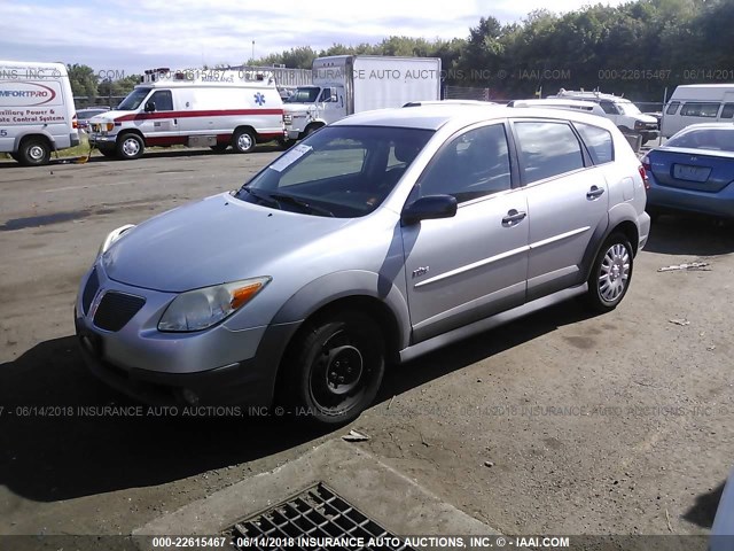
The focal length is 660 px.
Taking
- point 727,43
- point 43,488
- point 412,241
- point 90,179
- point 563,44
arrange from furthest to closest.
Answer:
point 563,44, point 727,43, point 90,179, point 412,241, point 43,488

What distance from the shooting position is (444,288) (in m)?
4.12

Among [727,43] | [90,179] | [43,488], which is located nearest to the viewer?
[43,488]

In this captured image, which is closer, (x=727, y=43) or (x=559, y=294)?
(x=559, y=294)

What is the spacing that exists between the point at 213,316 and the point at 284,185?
1598 mm

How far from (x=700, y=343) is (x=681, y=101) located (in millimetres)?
19238

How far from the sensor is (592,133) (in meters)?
5.45

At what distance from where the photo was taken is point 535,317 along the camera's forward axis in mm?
5648

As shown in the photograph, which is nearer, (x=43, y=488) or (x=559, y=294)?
(x=43, y=488)

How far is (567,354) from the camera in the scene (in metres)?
4.88

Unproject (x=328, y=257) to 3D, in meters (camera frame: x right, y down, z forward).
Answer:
(-0.21, -0.10, 3.55)

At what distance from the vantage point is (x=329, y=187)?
4.43 meters

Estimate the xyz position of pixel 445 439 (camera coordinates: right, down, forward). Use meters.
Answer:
(0.45, 0.93, 3.73)

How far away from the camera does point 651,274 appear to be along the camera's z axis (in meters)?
7.00

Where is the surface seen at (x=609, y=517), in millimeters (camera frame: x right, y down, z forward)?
(1130, 1124, 3066)

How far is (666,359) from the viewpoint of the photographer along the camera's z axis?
4809 millimetres

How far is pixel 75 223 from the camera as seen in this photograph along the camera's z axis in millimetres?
9398

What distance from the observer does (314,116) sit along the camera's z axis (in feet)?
81.1

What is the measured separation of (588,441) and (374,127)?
2.50 meters

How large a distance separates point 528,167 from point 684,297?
256cm

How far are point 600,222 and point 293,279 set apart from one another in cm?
288

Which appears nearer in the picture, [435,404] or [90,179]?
[435,404]

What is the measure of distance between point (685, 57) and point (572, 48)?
11.4 m
